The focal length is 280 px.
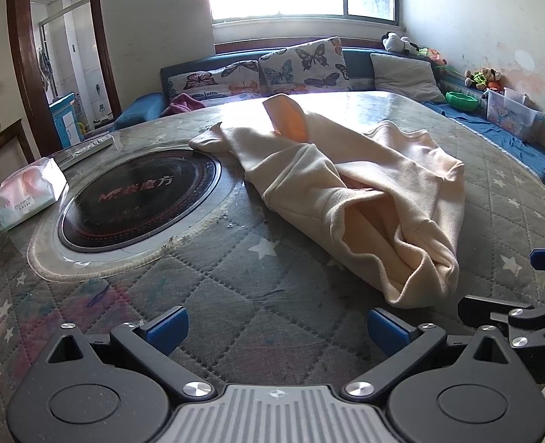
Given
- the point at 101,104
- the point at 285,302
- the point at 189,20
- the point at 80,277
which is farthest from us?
the point at 101,104

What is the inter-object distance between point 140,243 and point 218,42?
2516 millimetres

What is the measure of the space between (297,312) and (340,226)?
0.205 ft

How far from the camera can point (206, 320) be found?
0.174 meters

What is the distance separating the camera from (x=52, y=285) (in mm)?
206

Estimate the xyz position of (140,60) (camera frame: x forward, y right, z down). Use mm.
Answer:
(1575, -934, -1156)

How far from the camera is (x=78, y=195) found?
1.146ft

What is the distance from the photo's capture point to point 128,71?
1593mm

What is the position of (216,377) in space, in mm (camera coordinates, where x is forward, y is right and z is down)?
(142, -34, 90)

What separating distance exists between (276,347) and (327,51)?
79.25 inches

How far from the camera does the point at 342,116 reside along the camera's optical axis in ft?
1.573

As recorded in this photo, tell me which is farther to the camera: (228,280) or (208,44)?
(208,44)

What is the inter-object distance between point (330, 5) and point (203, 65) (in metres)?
1.652

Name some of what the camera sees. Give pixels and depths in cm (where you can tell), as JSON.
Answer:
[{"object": "cream fleece garment", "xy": [356, 199], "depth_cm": 18.4}, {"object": "quilted star-print table cover", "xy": [240, 278], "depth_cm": 20.1}, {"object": "tissue pack", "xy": [26, 194]}, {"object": "round black induction cooktop", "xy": [138, 199], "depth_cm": 31.4}]

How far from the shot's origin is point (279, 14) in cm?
217.8

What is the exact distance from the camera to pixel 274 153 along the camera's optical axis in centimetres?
27.5

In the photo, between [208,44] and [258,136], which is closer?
[258,136]

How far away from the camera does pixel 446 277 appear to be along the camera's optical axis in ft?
0.466
